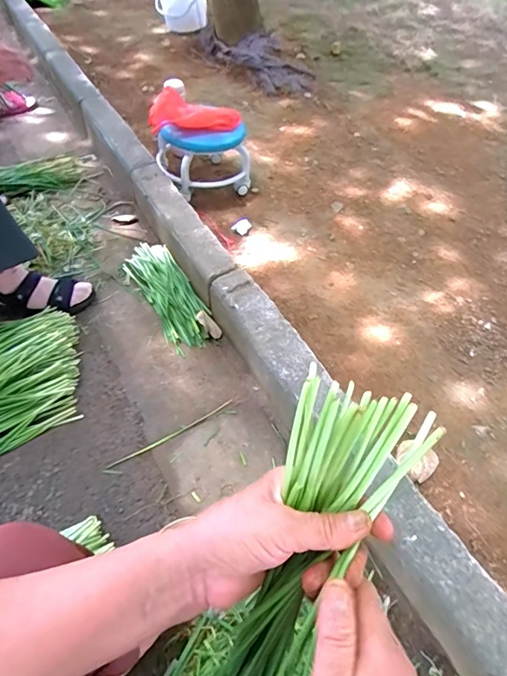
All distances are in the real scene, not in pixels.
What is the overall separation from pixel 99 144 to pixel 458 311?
1.266 metres

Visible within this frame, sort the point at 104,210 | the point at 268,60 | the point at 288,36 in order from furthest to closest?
the point at 288,36 > the point at 268,60 > the point at 104,210

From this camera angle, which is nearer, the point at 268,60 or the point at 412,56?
the point at 268,60

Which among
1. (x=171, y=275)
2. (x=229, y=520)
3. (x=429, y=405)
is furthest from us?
(x=171, y=275)

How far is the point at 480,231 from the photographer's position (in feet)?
4.409

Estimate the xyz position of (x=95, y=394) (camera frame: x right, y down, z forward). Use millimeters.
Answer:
(-339, 121, 948)

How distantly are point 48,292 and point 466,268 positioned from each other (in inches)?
43.45

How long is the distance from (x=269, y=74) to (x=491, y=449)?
1677 mm

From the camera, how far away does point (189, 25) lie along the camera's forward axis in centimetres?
199.1

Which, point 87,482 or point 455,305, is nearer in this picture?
point 87,482

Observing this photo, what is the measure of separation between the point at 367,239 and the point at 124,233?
27.68 inches

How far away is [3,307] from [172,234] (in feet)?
1.469

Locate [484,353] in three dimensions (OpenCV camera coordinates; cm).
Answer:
(54.1, 3.6, 103.6)

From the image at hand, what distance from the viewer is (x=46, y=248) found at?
1.197 metres

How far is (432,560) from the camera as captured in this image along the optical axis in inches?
25.23

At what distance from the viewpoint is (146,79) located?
175.1cm

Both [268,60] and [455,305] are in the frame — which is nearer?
[455,305]

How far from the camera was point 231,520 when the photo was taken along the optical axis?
0.856 ft

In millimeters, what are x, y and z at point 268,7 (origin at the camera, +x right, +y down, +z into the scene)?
(78, -1687, 2258)

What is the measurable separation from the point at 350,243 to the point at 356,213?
14.8 cm

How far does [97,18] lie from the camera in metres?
2.197

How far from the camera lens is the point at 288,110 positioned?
1737 mm

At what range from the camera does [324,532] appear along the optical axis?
0.260 metres
